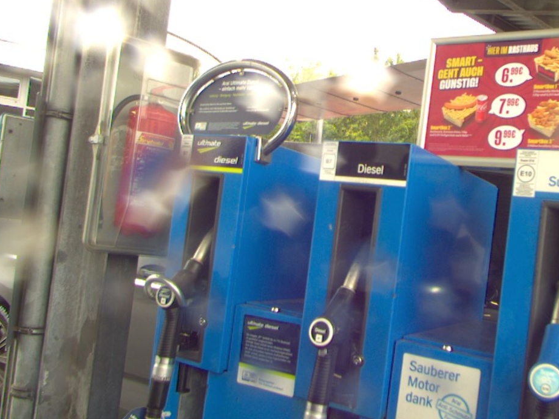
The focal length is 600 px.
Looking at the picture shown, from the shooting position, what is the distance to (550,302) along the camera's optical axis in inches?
86.4

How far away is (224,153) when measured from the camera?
1381 millimetres

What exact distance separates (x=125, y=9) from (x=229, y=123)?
813 mm

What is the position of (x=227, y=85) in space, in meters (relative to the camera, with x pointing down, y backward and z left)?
(-0.30, -1.51, 0.13)

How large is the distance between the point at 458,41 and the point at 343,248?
2.26 ft

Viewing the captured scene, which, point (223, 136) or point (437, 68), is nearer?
point (437, 68)

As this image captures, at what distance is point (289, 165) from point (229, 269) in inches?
65.6

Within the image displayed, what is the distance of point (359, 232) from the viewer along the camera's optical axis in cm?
186

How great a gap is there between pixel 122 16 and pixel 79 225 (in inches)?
27.8

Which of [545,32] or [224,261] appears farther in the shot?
[224,261]

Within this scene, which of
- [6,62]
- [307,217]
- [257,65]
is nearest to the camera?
[257,65]

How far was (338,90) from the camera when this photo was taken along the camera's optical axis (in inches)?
553

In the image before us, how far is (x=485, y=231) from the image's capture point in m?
1.55

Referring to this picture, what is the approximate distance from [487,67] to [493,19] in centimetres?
11

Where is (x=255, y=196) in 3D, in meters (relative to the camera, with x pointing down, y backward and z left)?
(-0.03, -1.51, 0.06)

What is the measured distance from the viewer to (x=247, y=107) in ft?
4.42

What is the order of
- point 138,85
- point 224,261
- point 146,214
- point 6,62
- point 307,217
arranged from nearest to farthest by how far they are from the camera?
point 307,217, point 146,214, point 138,85, point 224,261, point 6,62

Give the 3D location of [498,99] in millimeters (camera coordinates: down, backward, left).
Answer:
(-231, -1272, -477)

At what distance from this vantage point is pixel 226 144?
55.1 inches

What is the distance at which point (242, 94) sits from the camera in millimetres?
1492

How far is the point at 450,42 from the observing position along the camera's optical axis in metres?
1.30

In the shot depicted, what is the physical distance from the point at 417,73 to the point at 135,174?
89 centimetres

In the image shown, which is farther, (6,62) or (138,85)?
(6,62)
